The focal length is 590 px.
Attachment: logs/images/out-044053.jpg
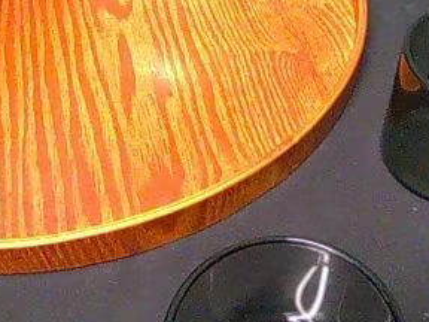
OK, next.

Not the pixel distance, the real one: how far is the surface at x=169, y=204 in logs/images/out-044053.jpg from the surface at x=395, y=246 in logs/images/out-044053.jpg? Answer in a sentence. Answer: It comes to 0.093 meters.
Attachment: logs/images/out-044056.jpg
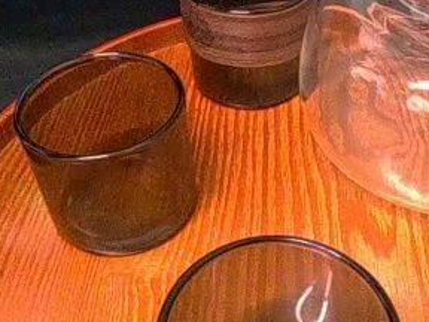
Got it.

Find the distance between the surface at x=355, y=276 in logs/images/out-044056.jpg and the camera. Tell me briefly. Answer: Somewhere near 0.176 meters.
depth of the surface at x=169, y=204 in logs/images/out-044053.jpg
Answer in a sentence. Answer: That's 0.229 meters.
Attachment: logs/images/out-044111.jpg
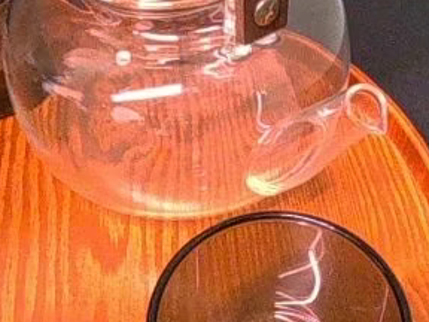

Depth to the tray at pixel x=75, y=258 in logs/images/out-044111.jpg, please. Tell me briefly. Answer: Close to 0.239 meters.
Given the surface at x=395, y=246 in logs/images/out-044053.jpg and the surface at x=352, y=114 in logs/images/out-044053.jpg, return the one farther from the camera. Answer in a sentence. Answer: The surface at x=352, y=114 in logs/images/out-044053.jpg is more distant.
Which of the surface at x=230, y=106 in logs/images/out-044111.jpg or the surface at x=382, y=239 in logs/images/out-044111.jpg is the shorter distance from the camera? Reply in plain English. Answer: The surface at x=230, y=106 in logs/images/out-044111.jpg, by the look of it.
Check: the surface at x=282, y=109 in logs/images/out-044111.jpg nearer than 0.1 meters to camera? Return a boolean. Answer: False
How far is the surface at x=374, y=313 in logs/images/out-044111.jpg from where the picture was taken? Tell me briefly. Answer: 0.174 meters from the camera.
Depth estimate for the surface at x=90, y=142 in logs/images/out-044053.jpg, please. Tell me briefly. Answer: Roughly 0.277 meters.
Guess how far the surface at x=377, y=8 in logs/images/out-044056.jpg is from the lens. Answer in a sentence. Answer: It's about 0.235 meters away.
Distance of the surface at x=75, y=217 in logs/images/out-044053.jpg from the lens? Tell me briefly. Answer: 0.248 meters or so.
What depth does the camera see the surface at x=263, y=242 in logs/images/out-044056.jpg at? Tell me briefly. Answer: Maybe 0.182 meters.
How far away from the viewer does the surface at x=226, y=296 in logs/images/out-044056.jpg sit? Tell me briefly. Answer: About 0.186 meters.
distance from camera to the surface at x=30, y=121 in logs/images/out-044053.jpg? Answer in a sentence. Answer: The depth is 0.288 meters.
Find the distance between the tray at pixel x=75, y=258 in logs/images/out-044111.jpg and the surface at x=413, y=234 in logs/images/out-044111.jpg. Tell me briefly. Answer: Just about 0.138 meters.
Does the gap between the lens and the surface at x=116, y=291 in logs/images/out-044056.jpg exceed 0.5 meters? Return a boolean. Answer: False
